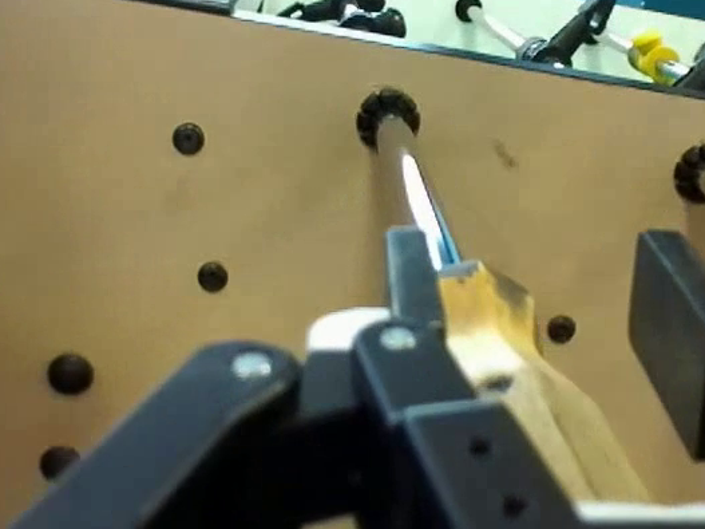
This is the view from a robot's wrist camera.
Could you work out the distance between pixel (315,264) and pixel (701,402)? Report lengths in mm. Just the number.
333
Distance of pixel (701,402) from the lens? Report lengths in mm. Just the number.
140
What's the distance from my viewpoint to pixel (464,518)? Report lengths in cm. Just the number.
8.8
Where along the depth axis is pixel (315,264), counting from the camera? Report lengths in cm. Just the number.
46.6
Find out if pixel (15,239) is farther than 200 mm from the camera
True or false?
true
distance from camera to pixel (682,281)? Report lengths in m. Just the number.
0.146
